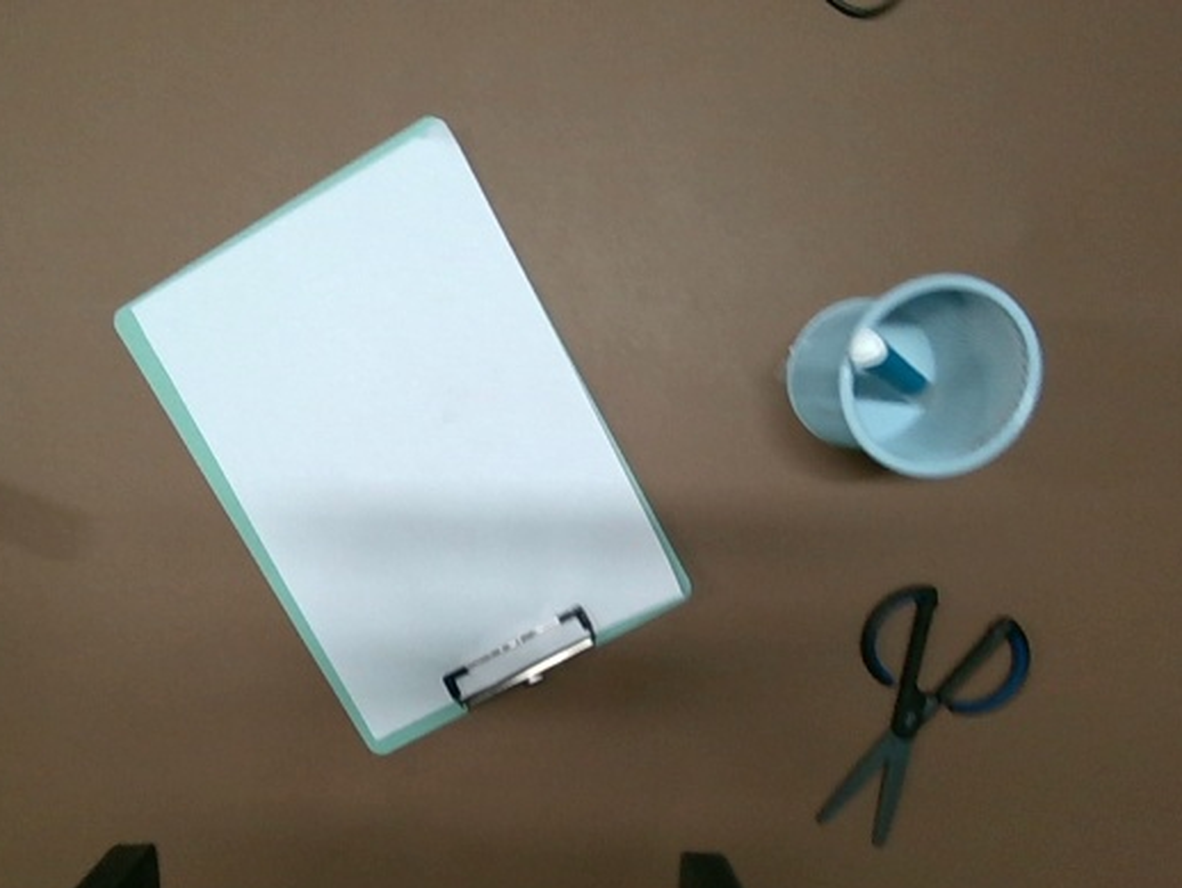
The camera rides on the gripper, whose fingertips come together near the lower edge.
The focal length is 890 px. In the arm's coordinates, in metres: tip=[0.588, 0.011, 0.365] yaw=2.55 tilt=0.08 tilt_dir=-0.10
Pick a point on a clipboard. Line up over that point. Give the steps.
Clipboard: pixel (366, 377)
Going straight down, the gripper lands at: (501, 558)
Gap right in the picture ≈ -0.077 m
Gap up in the picture ≈ 0.106 m
Picture right, in the arm's axes = (cos(yaw), sin(yaw)) = (cos(2.55), sin(2.55)) = (-0.830, 0.558)
Picture up, in the arm's axes = (-sin(yaw), cos(yaw)) = (-0.558, -0.830)
Move = gap right * picture right + gap up * picture up = -0.077 * (-0.830, 0.558) + 0.106 * (-0.558, -0.830) = (0.005, -0.131) m
Target = tip + move = (0.588, 0.011) + (0.005, -0.131) = (0.593, -0.120) m
Distance to move = sqrt(0.005^2 + (-0.131)^2) = 0.131 m
Lined up to begin with (within 0.02 m)? 0.131 >= 0.02, so no
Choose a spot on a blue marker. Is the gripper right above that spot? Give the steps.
Blue marker: pixel (872, 354)
Going straight down, the gripper lands at: (501, 558)
Gap right in the picture ≈ 0.164 m
Gap up in the picture ≈ 0.107 m
Picture right, in the arm's axes = (cos(yaw), sin(yaw)) = (cos(2.55), sin(2.55)) = (-0.830, 0.558)
Picture up, in the arm's axes = (-sin(yaw), cos(yaw)) = (-0.558, -0.830)
Move = gap right * picture right + gap up * picture up = 0.164 * (-0.830, 0.558) + 0.107 * (-0.558, -0.830) = (-0.196, 0.003) m
Target = tip + move = (0.588, 0.011) + (-0.196, 0.003) = (0.392, 0.014) m
Distance to move = sqrt((-0.196)^2 + 0.003^2) = 0.196 m
Lined up (within 0.02 m)? 0.196 >= 0.02, so no
